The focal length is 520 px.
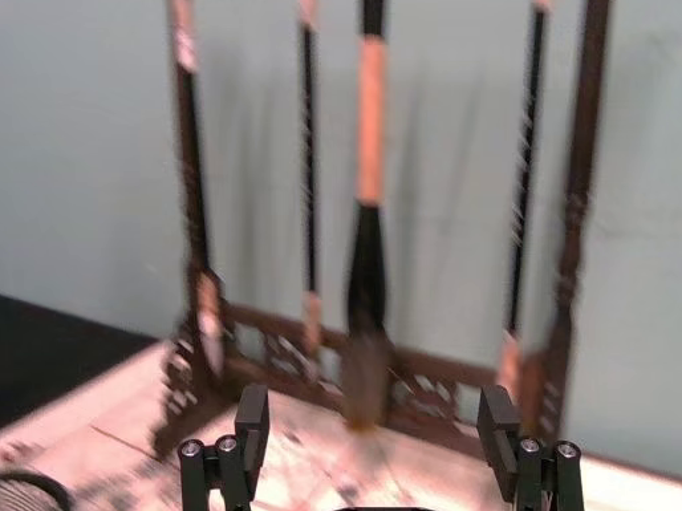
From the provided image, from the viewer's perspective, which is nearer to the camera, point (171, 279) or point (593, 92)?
point (593, 92)

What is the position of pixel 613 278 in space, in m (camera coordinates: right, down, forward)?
(0.185, 0.015, 0.349)

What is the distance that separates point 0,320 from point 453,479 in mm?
551

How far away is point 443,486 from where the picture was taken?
35.5 cm

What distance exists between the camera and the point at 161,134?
1.631 ft

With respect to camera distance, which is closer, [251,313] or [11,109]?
[251,313]

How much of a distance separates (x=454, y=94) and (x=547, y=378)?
204mm

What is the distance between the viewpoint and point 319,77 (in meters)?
0.407

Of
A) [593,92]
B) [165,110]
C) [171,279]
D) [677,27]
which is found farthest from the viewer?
[171,279]

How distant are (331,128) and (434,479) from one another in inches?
10.66

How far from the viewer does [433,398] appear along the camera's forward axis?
31.3 cm

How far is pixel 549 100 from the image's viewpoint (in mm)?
337

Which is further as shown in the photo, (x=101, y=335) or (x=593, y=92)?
(x=101, y=335)

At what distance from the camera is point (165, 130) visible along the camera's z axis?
1.623ft

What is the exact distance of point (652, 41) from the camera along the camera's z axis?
0.996ft

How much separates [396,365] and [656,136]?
0.214 m

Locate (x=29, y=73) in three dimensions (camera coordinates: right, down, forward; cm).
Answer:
(-33.3, -19.5, 55.3)

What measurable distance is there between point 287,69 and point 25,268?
45.0 centimetres

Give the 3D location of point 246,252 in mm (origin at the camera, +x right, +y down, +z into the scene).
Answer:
(-88, -3, 489)

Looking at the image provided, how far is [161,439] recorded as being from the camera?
38.2 cm

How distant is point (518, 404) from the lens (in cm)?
27.5

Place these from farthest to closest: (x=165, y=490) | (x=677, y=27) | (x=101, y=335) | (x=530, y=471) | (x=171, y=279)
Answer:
(x=101, y=335), (x=171, y=279), (x=165, y=490), (x=677, y=27), (x=530, y=471)

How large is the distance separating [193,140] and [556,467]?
0.282 meters
